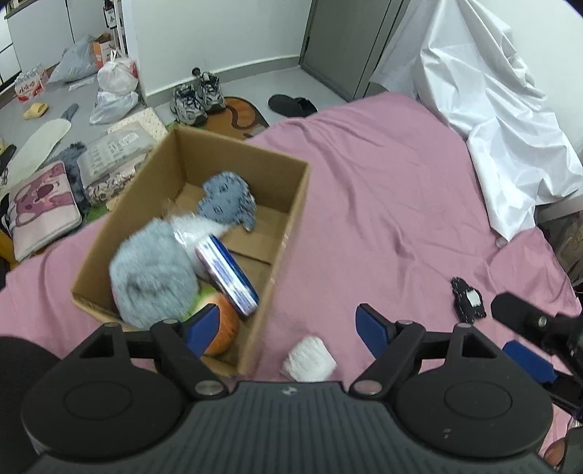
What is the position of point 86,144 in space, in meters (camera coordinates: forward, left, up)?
(0.873, 0.874, 0.425)

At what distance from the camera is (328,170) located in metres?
0.36

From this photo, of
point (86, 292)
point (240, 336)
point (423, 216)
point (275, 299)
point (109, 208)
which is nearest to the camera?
point (86, 292)

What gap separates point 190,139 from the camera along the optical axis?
257 mm

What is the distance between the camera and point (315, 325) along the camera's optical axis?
0.887 ft

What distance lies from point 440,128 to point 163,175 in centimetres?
52.3

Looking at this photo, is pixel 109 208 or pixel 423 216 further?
pixel 109 208

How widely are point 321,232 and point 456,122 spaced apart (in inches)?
17.20

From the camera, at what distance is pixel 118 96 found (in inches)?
34.81

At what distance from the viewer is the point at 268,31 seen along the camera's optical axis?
1064 mm

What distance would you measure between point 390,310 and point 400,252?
7.6 centimetres

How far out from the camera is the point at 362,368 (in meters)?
0.25

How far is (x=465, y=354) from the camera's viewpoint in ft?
0.26

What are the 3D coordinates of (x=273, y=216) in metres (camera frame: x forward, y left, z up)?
(0.314, 0.018, 0.032)

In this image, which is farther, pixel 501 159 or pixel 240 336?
pixel 501 159

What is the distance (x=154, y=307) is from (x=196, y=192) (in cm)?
16.5

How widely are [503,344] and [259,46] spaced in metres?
1.50

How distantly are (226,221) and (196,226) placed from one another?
3.8 cm

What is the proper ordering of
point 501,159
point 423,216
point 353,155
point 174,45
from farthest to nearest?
point 174,45
point 501,159
point 353,155
point 423,216

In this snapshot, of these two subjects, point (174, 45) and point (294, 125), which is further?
point (174, 45)

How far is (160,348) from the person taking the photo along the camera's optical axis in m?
0.08

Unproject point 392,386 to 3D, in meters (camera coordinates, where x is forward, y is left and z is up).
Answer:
(0.060, -0.027, -0.038)

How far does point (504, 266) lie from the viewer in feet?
1.09
